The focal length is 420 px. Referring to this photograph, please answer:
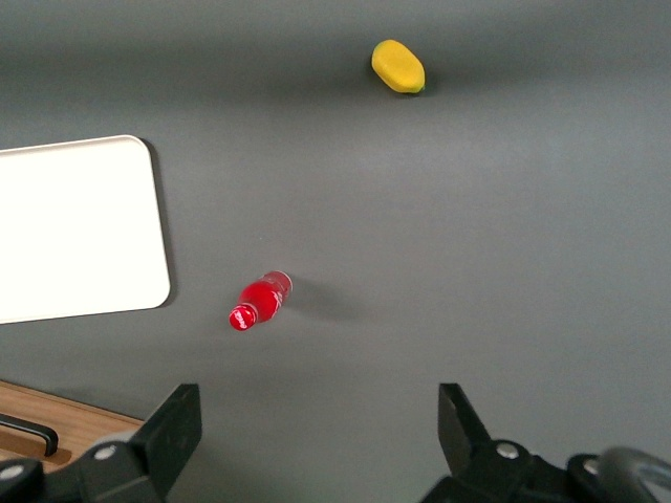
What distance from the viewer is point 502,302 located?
1.997 ft

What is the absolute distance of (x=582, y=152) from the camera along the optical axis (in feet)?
1.893

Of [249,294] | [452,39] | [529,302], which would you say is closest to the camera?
[249,294]

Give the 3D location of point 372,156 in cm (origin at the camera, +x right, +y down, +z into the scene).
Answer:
(4.4, -13.1, 59.3)

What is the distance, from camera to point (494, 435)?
66.9 centimetres

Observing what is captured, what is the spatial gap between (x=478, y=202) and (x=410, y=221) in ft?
0.327

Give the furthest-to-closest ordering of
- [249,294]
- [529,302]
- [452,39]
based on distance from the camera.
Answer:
[529,302] → [452,39] → [249,294]

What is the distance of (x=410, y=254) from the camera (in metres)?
0.606

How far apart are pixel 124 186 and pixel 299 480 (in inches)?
20.78

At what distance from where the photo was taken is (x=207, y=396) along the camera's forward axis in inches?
26.34

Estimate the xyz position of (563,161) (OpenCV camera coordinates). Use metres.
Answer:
(0.307, -0.120, 0.579)

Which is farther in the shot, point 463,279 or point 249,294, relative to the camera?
point 463,279

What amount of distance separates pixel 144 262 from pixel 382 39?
1.542ft

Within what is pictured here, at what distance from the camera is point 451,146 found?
58.4 cm

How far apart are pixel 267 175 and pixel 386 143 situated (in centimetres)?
17.6

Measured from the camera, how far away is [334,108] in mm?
586

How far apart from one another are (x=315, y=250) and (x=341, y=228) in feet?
0.165

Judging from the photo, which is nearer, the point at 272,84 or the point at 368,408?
the point at 272,84

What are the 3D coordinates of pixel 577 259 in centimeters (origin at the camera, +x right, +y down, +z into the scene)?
(33.5, 1.6, 59.5)

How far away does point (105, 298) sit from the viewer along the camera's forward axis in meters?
0.638

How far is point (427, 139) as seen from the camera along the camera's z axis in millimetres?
585

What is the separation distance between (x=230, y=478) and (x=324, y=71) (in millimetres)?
642
